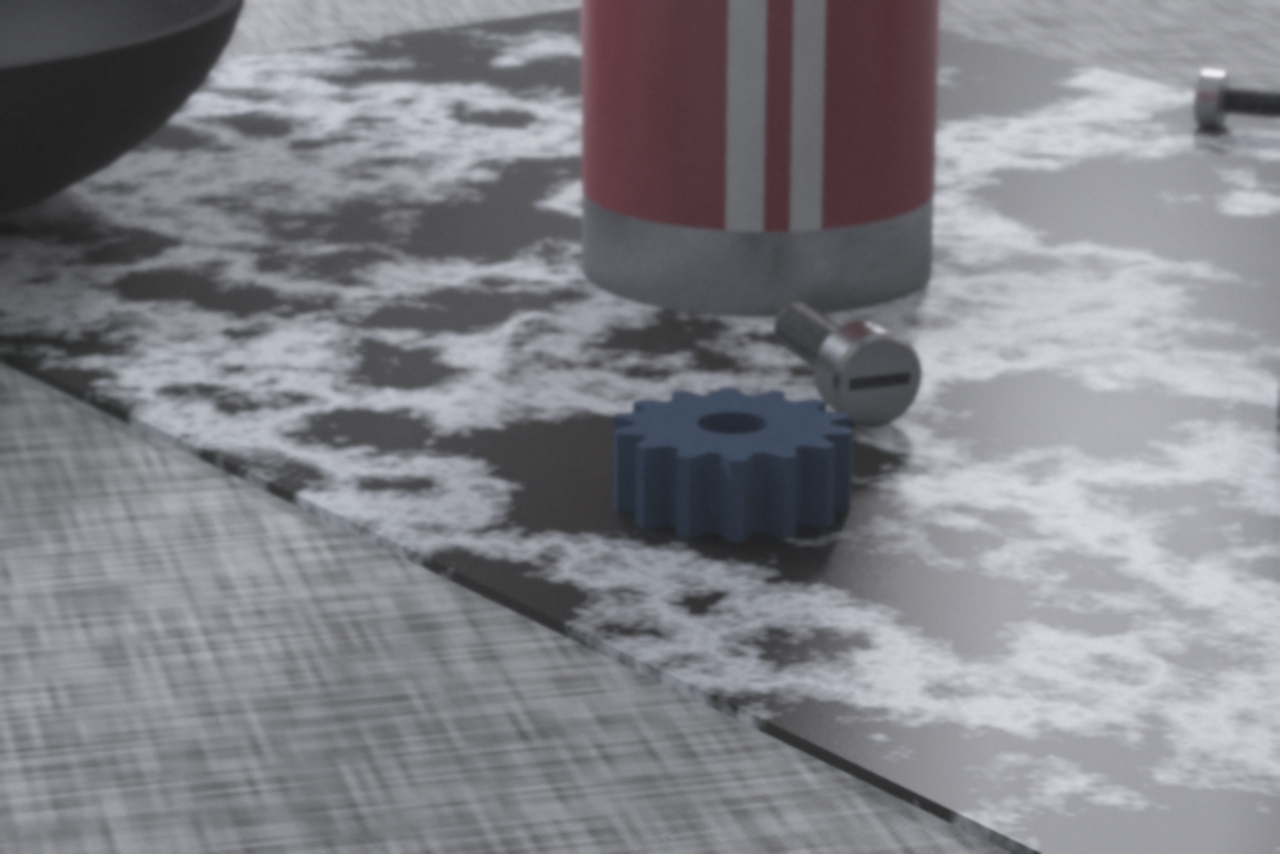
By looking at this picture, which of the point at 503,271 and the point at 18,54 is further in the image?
the point at 18,54

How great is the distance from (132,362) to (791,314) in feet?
0.354

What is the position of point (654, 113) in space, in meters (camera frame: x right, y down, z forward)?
(0.002, -0.053, 0.640)

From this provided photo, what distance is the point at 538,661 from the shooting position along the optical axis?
1.627ft

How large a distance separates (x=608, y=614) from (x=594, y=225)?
0.536 ft

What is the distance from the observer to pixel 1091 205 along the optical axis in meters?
0.718

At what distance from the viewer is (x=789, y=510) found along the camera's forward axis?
536mm

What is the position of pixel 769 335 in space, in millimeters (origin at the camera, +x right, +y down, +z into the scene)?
(22, -15, 634)

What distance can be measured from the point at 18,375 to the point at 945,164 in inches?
8.39

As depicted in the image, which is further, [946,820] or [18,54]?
[18,54]

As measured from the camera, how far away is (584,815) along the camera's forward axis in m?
0.448

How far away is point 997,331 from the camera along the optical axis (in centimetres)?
63.7

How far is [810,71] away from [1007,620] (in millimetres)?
154

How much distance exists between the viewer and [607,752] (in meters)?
0.467

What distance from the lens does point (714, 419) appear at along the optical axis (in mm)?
553

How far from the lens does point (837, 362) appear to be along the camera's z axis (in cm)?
58.1

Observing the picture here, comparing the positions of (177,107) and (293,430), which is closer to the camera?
(293,430)
